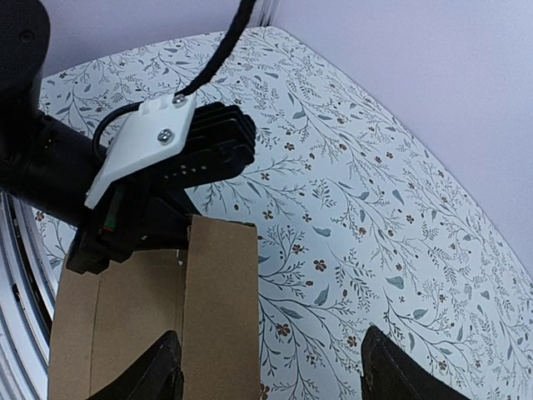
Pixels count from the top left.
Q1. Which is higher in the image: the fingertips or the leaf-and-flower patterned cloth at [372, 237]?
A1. the leaf-and-flower patterned cloth at [372, 237]

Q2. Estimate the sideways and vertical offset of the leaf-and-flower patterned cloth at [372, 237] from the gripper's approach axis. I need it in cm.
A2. right: 15.4, down: 13.0

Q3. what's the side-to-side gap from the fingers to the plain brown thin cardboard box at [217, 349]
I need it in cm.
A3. left: 2.8

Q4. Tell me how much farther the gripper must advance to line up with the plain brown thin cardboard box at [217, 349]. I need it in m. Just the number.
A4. 0.027

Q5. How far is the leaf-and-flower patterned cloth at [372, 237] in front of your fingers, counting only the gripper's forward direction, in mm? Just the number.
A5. 272

